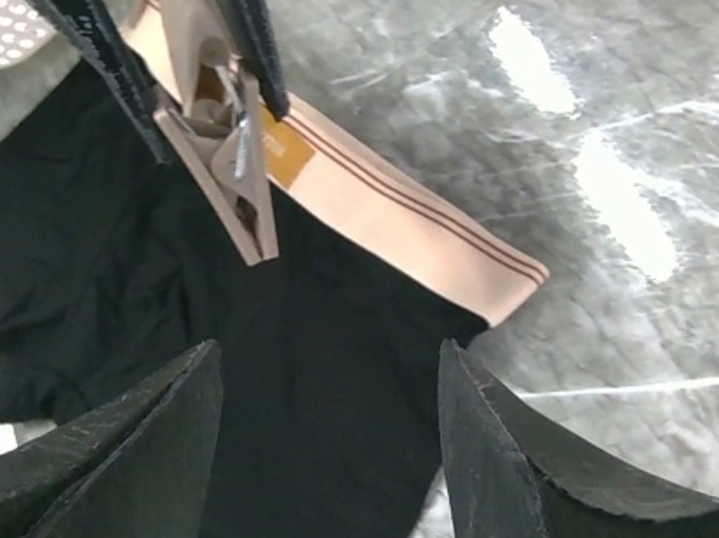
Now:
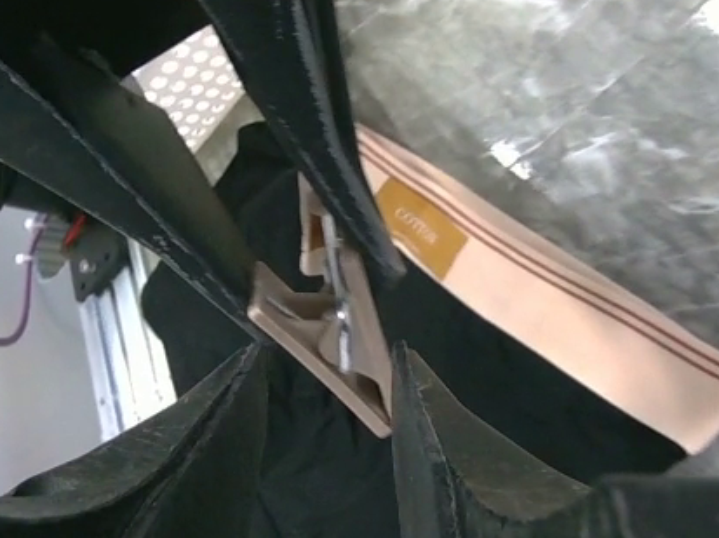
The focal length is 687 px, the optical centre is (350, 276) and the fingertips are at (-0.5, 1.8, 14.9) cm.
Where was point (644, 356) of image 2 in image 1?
[459, 254]
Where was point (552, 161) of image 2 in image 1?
[394, 91]
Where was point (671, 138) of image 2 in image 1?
[492, 80]
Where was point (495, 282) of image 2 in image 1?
[336, 192]
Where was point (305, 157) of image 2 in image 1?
out of view
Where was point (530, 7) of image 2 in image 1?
out of view
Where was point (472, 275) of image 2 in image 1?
[316, 185]
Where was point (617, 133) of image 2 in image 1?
[450, 72]
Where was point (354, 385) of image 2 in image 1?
[235, 205]
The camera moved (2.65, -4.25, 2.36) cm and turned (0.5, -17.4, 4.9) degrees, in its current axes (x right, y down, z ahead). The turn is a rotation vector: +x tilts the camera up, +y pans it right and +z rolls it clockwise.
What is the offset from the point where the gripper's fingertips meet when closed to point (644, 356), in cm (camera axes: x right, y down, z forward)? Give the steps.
Same point in image 1: (459, 254)
Lens distortion: small
Without the rotation = (459, 254) rotated by (-0.5, 17.4, -4.9) degrees = (689, 238)
Shift in y = 238 − 356 = -118 px
Pixels from centre = 238 − 276 = -38 px
Depth = (focal length × move down − pixels from centre × move ahead) ÷ shift = (687 × (-4.25) − (-38) × 2.36) ÷ (-118) = (-2919.75 − (-89.68)) ÷ (-118) = -2830.07 ÷ (-118) = 24.0 cm
Right of the camera = (x − centre x) × depth ÷ focal length = (644 − 350) × 24.0 ÷ 687 = 10.3 cm
Down from the camera = (y − centre y) × depth ÷ focal length = (356 − 276) × 24.0 ÷ 687 = 2.8 cm
From the fingertips = (right, down, depth) − fingertips = (10.3, 2.8, 24.0) − (-0.5, 1.8, 14.9) = (10.8, 1.0, 9.1) cm
If I closed now, would that point be between the fingertips? no
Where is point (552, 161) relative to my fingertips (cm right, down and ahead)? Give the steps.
Same point in image 1: (394, 91)
Lens distortion: small
Without the rotation = (394, 91) rotated by (-0.5, 17.4, -4.9) degrees = (597, 73)
Shift in y = 73 − 161 = -88 px
Pixels from centre = 73 − 276 = -203 px
Depth = (focal length × move down − pixels from centre × move ahead) ÷ shift = (687 × (-4.25) − (-203) × 2.36) ÷ (-88) = (-2919.75 − (-479.08)) ÷ (-88) = -2440.67 ÷ (-88) = 27.7 cm
Right of the camera = (x − centre x) × depth ÷ focal length = (552 − 350) × 27.7 ÷ 687 = 8.1 cm
Down from the camera = (y − centre y) × depth ÷ focal length = (161 − 276) × 27.7 ÷ 687 = -4.6 cm
From the fingertips = (right, down, depth) − fingertips = (8.1, -4.6, 27.7) − (-0.5, 1.8, 14.9) = (8.6, -6.4, 12.8) cm
If I closed now, would that point be between the fingertips? no
